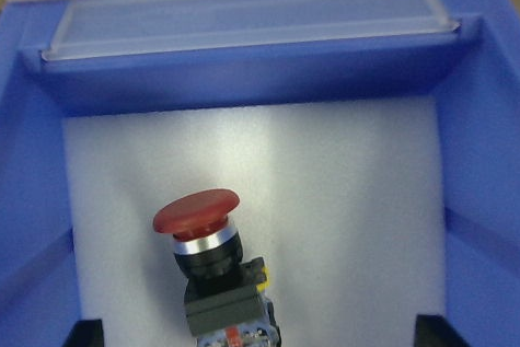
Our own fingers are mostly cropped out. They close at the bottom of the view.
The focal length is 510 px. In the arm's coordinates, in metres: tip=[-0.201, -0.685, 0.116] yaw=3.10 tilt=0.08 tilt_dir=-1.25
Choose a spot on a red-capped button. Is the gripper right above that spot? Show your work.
Red-capped button: at (196, 216)
Spot straight below the gripper: (252, 280)
Gap right in the picture ≈ -0.022 m
Gap up in the picture ≈ 0.029 m
Picture right, in the arm's axes = (cos(yaw), sin(yaw)) = (cos(3.10), sin(3.10)) = (-0.999, 0.042)
Picture up, in the arm's axes = (-sin(yaw), cos(yaw)) = (-0.042, -0.999)
Move = gap right × picture right + gap up × picture up = -0.022 × (-0.999, 0.042) + 0.029 × (-0.042, -0.999) = (0.021, -0.030) m
New position = tip + move = (-0.201, -0.685) + (0.021, -0.030) = (-0.180, -0.715) m
Length of the move = √(0.021² + (-0.030)²) = 0.037 m
Lined up (within 0.02 m)? 0.037 ≥ 0.02, so no
